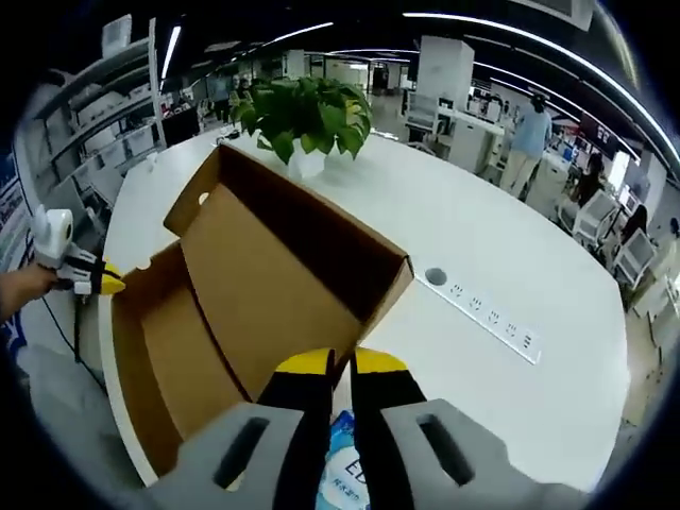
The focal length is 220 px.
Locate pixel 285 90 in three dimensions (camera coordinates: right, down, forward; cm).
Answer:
(-11.8, -33.9, 37.4)

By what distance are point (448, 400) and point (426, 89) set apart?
18.205 ft

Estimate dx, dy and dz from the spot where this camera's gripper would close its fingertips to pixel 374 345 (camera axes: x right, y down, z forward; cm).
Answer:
(3.3, 6.9, 14.7)

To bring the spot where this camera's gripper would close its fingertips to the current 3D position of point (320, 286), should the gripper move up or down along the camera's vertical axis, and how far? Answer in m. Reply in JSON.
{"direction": "up", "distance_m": 0.030}

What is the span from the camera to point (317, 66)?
15.413 feet

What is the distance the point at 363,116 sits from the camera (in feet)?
1.73

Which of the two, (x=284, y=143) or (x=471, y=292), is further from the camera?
(x=284, y=143)

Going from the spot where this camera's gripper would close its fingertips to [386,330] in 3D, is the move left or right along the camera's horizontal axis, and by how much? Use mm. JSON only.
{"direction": "right", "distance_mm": 51}

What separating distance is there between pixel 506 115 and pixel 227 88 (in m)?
7.10

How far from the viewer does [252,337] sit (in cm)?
16.2

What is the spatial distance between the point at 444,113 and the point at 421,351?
3.22 meters

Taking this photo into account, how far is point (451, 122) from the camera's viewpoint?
2593 mm

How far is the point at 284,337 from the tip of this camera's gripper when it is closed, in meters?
0.06

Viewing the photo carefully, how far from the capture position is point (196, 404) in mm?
186

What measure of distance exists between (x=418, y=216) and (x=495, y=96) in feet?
18.07

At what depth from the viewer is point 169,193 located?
57.5cm

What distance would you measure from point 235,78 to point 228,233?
22.974 feet

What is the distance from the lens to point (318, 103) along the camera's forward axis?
430 millimetres

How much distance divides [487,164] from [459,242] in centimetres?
291.9

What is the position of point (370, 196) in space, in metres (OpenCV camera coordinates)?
(0.072, -0.137, 0.539)

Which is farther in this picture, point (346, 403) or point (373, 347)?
point (373, 347)

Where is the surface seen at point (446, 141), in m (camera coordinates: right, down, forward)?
(1.546, -1.605, 2.739)

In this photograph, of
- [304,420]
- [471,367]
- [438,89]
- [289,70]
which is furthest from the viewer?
[289,70]

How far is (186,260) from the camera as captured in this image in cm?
24.7

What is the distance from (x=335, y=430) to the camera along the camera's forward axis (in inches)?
6.55

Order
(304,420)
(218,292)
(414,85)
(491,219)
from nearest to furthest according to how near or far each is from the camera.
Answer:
(304,420) → (218,292) → (491,219) → (414,85)
